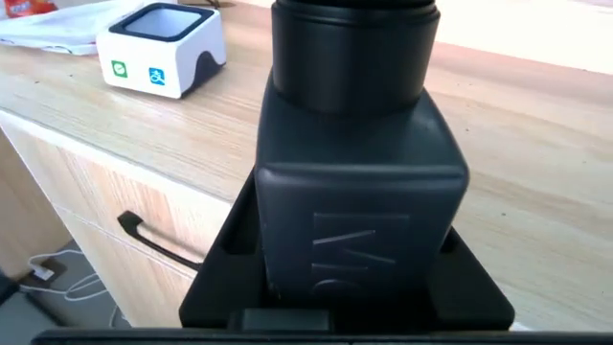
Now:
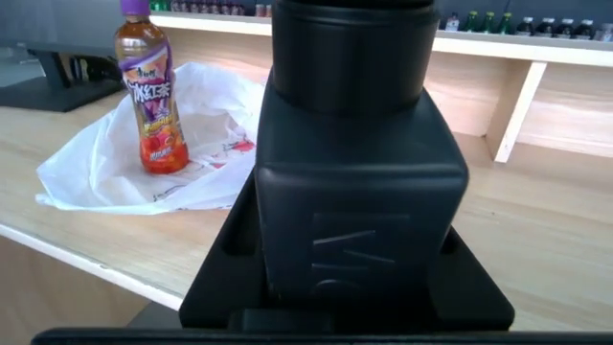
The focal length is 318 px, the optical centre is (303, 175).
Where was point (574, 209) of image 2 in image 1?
hidden
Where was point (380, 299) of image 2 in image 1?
on the gripper
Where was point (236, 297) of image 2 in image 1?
on the gripper
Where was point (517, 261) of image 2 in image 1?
hidden
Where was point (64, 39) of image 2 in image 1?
out of view
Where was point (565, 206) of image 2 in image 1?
hidden
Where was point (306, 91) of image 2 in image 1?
on the gripper
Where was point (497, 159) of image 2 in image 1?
hidden
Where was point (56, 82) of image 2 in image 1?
out of view
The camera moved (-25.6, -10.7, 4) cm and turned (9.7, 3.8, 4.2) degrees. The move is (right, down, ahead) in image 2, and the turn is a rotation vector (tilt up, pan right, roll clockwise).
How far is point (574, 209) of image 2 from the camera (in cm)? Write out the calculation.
In image 1: hidden, so can't triangulate
Depth ≈ 40.2 cm
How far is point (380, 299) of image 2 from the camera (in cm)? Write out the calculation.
In image 1: it moves with the camera, so can't triangulate
Depth ≈ 7.4 cm
